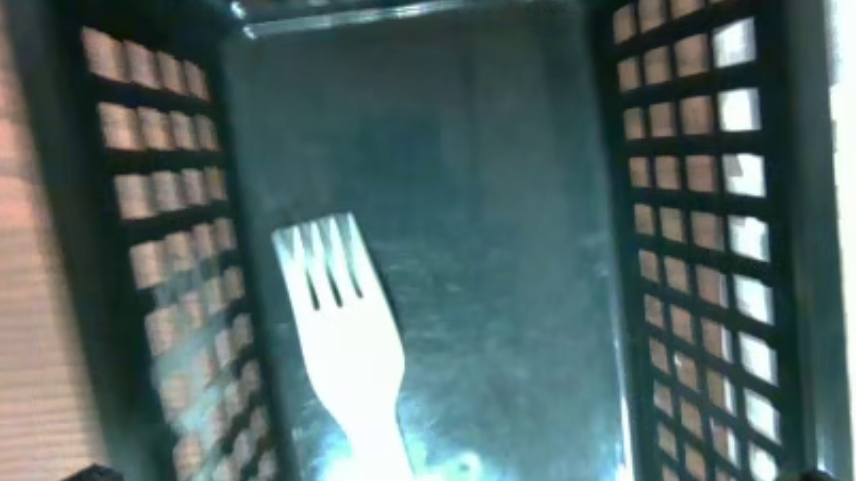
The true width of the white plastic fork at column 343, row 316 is 2.8 centimeters.
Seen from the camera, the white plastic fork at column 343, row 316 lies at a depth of 19.8 centimeters.
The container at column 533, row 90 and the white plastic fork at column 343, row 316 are 8.3 centimeters apart.
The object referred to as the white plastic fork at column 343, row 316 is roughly 7.9 centimeters long.
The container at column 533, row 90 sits 19.4 centimeters from the camera.
